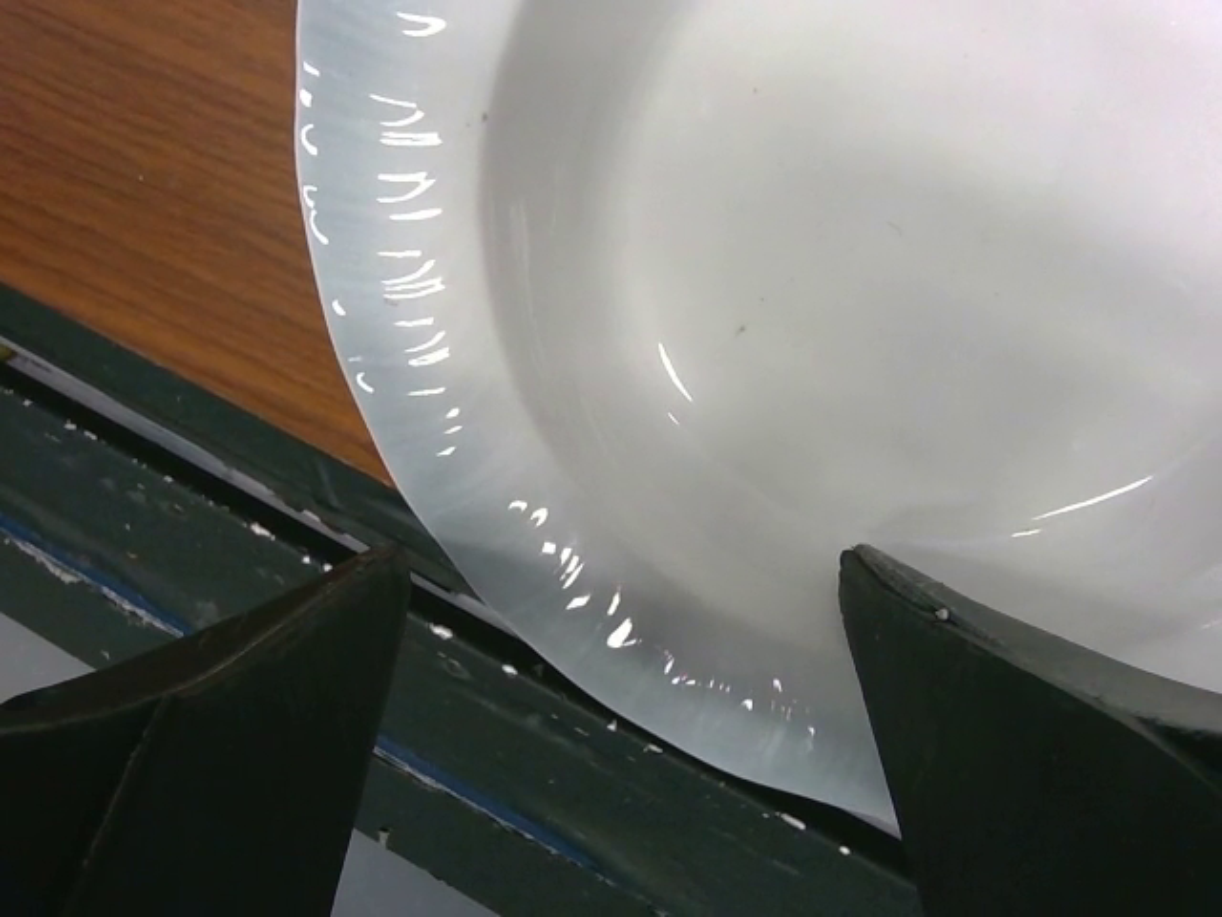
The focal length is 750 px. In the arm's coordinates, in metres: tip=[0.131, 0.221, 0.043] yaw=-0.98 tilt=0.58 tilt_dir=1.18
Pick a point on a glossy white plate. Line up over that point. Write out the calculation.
Glossy white plate: pixel (715, 295)
Spot straight below the gripper: (628, 549)
Offset right in the picture ≈ 0.011 m
Offset up in the picture ≈ 0.049 m
Picture right, in the arm's axes = (cos(yaw), sin(yaw)) = (cos(-0.98), sin(-0.98)) = (0.557, -0.830)
Picture up, in the arm's axes = (-sin(yaw), cos(yaw)) = (0.830, 0.557)
Move = offset right × picture right + offset up × picture up = 0.011 × (0.557, -0.830) + 0.049 × (0.830, 0.557) = (0.047, 0.018) m
Goal = tip + move = (0.131, 0.221) + (0.047, 0.018) = (0.178, 0.239) m
Length of the move = √(0.047² + 0.018²) = 0.050 m
Lined up before moving (within 0.02 m)? 0.050 ≥ 0.02, so no
